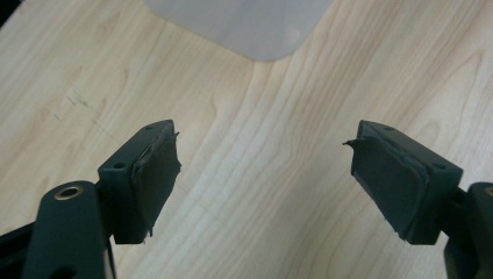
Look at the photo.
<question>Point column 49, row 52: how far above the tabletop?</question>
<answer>Around 0.0 cm</answer>
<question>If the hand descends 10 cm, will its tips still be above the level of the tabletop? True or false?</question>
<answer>False</answer>
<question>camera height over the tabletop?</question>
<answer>Around 15.3 cm</answer>
